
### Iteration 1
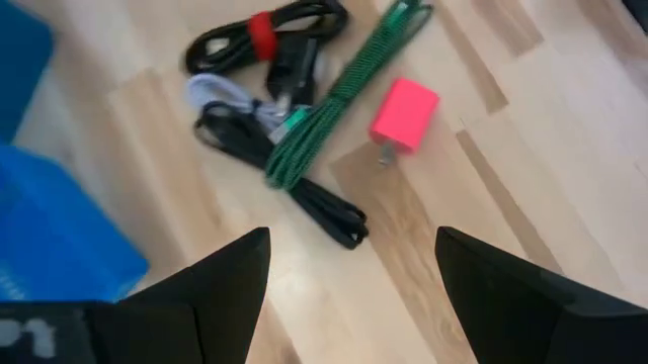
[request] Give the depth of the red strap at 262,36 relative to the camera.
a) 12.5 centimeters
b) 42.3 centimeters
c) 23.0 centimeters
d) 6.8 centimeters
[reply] c
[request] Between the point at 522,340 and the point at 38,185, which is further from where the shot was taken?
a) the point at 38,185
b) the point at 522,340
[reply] a
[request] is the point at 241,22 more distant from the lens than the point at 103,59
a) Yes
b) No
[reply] b

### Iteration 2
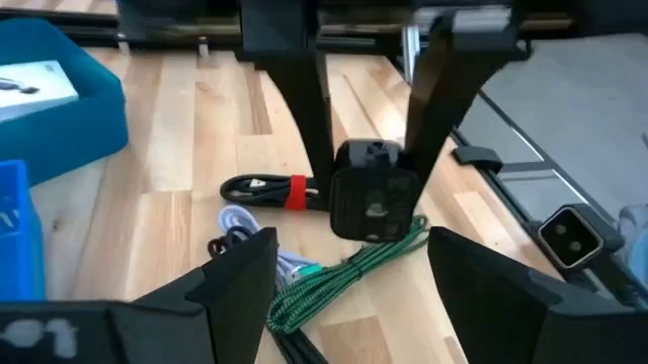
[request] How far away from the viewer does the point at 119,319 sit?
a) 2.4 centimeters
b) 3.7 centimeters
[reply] b
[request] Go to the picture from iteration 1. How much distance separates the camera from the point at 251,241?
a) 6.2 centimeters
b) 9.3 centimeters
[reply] b
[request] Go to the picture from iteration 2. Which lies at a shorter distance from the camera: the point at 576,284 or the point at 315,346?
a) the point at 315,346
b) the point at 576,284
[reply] a

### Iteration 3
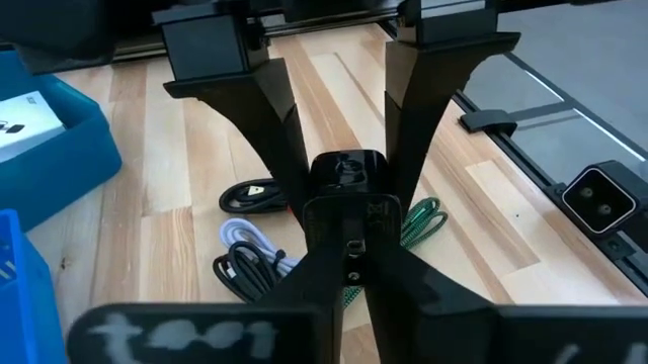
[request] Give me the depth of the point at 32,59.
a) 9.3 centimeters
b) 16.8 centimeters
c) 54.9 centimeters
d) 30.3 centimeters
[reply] a
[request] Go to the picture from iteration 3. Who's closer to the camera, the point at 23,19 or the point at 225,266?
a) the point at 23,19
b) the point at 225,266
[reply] a

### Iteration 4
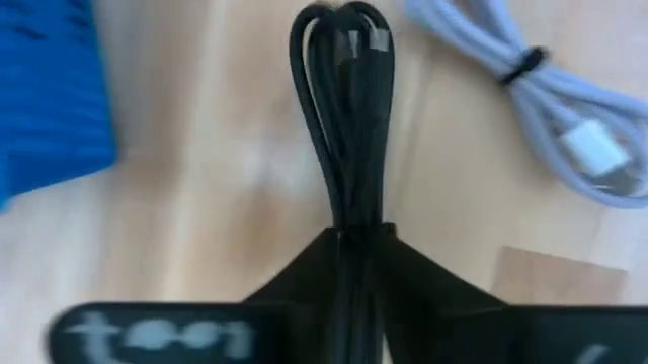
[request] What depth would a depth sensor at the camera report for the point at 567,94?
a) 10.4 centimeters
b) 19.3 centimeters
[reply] a
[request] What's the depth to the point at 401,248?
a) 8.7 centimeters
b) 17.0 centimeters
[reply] a

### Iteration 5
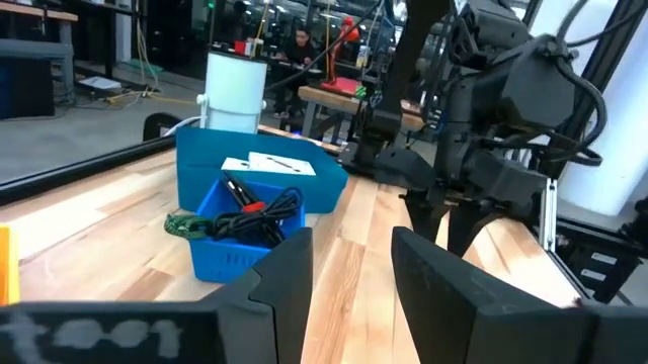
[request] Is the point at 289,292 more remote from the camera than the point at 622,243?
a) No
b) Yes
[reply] a
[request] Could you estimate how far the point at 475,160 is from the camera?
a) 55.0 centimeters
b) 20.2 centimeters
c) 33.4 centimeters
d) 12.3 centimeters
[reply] c
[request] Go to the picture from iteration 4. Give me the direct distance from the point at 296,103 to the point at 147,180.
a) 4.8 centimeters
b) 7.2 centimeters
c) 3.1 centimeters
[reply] b
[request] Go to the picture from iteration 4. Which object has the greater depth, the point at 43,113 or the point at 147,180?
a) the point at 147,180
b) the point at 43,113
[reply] a
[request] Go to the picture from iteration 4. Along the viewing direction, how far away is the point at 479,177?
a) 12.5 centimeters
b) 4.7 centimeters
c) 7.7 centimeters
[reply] a
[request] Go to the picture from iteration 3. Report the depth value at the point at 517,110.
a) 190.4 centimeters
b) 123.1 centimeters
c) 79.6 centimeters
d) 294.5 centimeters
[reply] a
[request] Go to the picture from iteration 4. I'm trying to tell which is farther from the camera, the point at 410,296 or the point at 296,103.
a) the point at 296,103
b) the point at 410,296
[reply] a
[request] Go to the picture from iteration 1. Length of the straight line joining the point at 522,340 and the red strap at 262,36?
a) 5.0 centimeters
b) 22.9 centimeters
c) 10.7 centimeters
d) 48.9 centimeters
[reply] b
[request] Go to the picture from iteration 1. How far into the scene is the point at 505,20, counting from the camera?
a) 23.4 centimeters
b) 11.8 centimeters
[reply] a
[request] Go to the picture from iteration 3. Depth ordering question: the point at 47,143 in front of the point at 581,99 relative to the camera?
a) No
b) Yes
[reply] b
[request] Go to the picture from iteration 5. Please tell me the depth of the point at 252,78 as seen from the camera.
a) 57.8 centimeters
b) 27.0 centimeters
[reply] a
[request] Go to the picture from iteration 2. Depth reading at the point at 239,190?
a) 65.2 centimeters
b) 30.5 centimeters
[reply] b
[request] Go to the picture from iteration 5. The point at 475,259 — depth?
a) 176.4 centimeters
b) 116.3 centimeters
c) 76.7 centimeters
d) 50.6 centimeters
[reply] d
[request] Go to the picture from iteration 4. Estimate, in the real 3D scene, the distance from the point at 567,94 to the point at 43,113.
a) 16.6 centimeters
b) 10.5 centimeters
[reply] a
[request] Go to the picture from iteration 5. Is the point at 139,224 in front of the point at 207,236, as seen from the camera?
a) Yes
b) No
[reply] b
